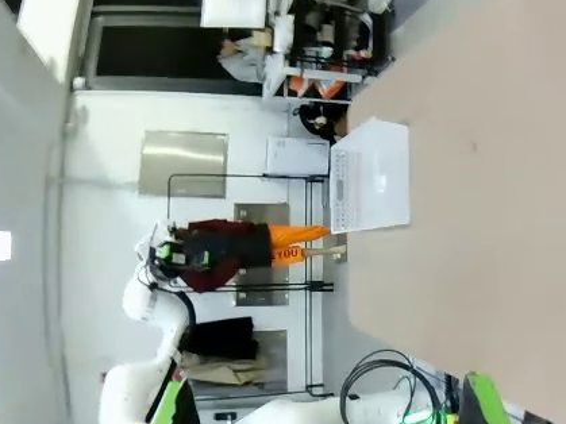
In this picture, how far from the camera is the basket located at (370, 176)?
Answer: I'd estimate 1.08 metres.
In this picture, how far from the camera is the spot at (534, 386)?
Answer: I'd estimate 0.52 metres.
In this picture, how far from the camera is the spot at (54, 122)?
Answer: I'd estimate 3.77 metres.
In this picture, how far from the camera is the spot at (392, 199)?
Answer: I'd estimate 0.97 metres.
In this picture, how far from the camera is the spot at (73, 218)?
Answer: I'd estimate 4.06 metres.
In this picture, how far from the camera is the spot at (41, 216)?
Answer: I'd estimate 3.63 metres.
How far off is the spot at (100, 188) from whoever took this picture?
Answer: Looks like 4.12 metres.
